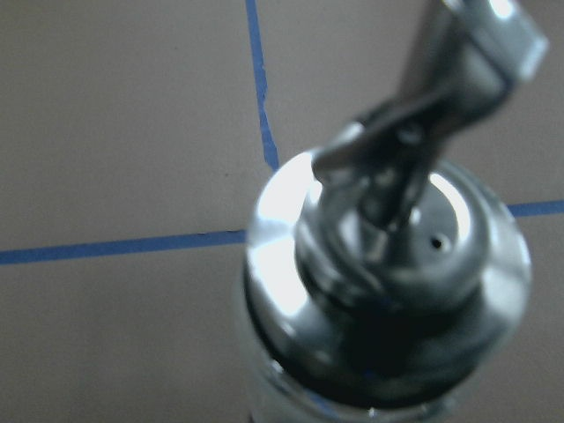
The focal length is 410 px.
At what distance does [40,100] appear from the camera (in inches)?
12.88

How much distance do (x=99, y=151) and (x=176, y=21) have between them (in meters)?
0.175

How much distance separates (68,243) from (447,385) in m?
0.230

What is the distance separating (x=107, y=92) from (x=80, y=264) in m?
0.159

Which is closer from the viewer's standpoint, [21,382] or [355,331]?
[355,331]

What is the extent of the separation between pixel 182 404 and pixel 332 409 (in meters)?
0.110

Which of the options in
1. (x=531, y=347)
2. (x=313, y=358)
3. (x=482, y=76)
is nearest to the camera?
(x=482, y=76)

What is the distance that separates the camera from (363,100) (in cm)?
34.5

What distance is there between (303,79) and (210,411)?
269 millimetres

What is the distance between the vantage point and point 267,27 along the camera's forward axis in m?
0.400

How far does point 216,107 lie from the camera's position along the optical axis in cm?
33.2

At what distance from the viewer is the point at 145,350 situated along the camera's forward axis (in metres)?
0.222

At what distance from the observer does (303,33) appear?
0.397 m

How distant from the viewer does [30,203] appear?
0.891 feet

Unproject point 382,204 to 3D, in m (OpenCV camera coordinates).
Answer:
(0.030, -0.002, 0.122)

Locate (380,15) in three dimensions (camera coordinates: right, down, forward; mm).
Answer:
(101, -202, 421)

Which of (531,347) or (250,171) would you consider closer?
(531,347)

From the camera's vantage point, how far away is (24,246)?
0.254m

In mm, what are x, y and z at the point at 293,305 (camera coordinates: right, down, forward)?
(3, 30, 126)

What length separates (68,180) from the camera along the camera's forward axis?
0.284 meters

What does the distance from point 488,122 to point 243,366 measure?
0.898 feet

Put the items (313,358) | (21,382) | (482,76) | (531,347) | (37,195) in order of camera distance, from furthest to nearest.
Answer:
(37,195) > (531,347) > (21,382) > (313,358) > (482,76)

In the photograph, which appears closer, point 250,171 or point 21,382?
point 21,382
